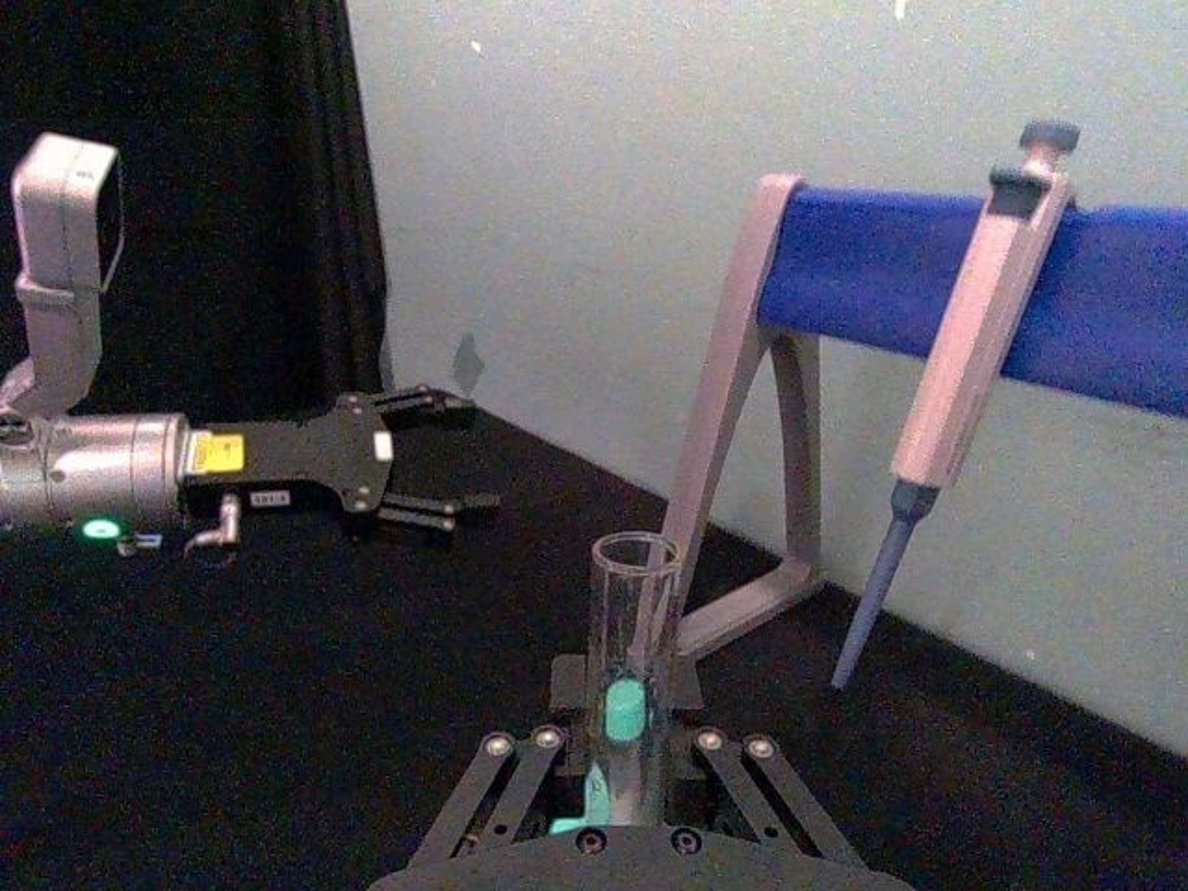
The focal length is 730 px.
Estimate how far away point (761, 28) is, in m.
0.469
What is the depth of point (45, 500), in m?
0.319
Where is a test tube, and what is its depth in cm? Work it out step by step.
Position in the image: (617, 765)
Opposite edges: (588, 676), (669, 680)
Size in pixels = sqrt((669 - 588)^2 + (680 - 676)^2) = 81 px
Real size ≈ 1.6 cm
Distance = focal length * real size / size in pixels = 730 * 1.6 / 81 = 14.4 cm
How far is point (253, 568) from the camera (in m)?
0.513
